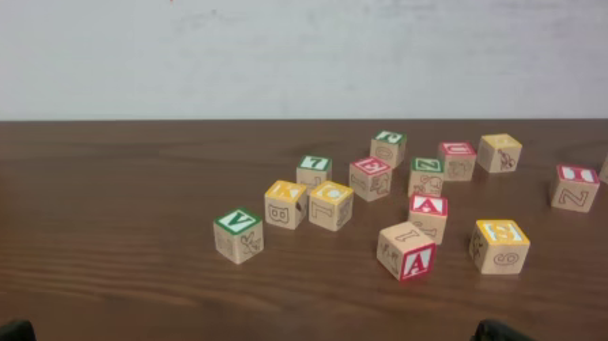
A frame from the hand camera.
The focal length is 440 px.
required jaw opening for the block seen at (407, 247) = 46 mm.
the yellow-faced cube seen at (332, 196) width, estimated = 40 mm.
estimated depth of the yellow-faced cube seen at (332, 196) = 387 mm.
the block seen at (407, 247) observed depth = 323 mm.
